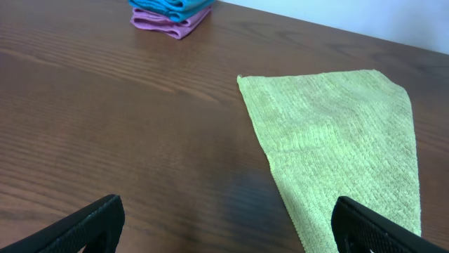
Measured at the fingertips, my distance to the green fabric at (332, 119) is 11.3 inches.
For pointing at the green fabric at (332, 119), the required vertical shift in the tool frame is down.
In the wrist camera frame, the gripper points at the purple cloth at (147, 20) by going up.
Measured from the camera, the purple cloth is 16.0 inches away.
